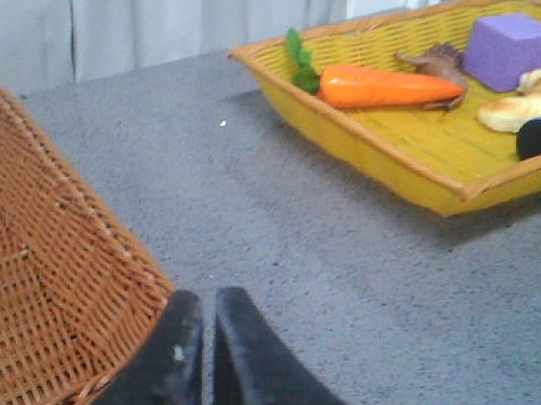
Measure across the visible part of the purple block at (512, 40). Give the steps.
True span ~ 8.1 cm
Edges: (491, 87), (524, 15)
Span in pixels = sqrt((524 - 491)**2 + (87 - 15)**2) = 79 px
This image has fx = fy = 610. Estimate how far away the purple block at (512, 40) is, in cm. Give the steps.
Depth = focal length * true span / span in pixels = 610 * 8.1 / 79 = 62.5 cm
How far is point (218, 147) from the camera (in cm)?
54.9
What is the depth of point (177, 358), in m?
0.08
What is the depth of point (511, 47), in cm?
61.9
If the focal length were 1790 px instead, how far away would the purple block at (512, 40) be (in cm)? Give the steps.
Depth = focal length * true span / span in pixels = 1790 * 8.1 / 79 = 183.5 cm
